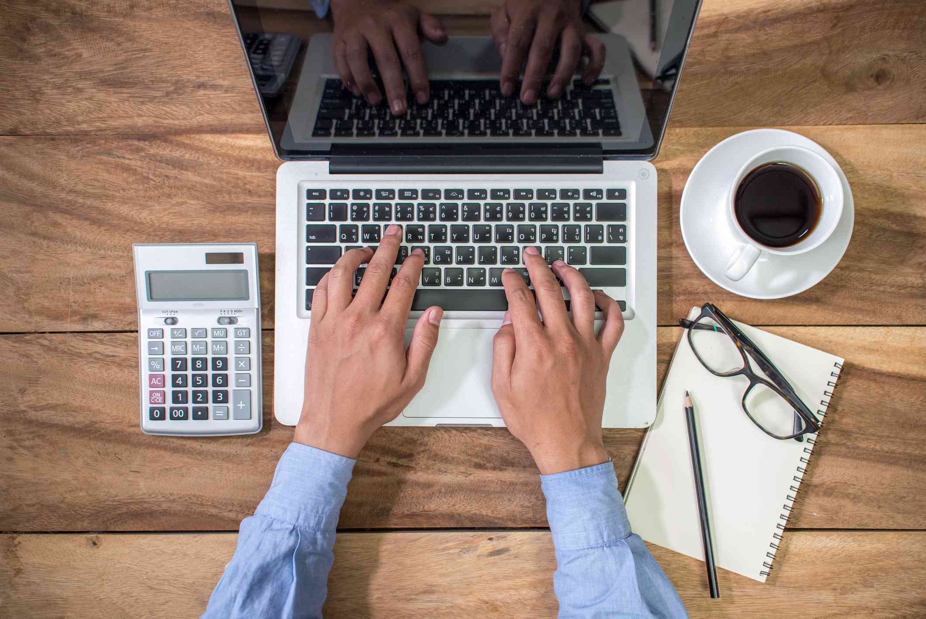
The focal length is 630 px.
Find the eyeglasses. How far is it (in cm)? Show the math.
Location: (760, 390)
Edges: (697, 318), (803, 435)
Span in the image = sqrt((803 - 697)^2 + (435 - 318)^2) = 158 px
Physical span ≈ 13.4 cm
Depth = focal length * physical span / span in the image = 630 * 13.4 / 158 = 53.4 cm
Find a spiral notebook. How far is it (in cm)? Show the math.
Location: (726, 459)
Edges: (681, 552), (783, 339)
Span in the image = sqrt((783 - 681)^2 + (552 - 339)^2) = 236 px
Physical span ≈ 20.0 cm
Depth = focal length * physical span / span in the image = 630 * 20.0 / 236 = 53.4 cm
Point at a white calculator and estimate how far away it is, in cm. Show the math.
Location: (199, 337)
Edges: (193, 243), (203, 435)
Span in the image = sqrt((203 - 193)^2 + (435 - 243)^2) = 192 px
Physical span ≈ 16.0 cm
Depth = focal length * physical span / span in the image = 630 * 16.0 / 192 = 52.5 cm
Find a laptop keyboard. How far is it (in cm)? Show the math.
Location: (470, 236)
Edges: (301, 236), (629, 236)
Span in the image = 629 - 301 = 328 px
Physical span ≈ 26.9 cm
Depth = focal length * physical span / span in the image = 630 * 26.9 / 328 = 51.7 cm
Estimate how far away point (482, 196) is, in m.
0.521
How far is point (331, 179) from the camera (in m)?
0.525
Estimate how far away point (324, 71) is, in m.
0.475
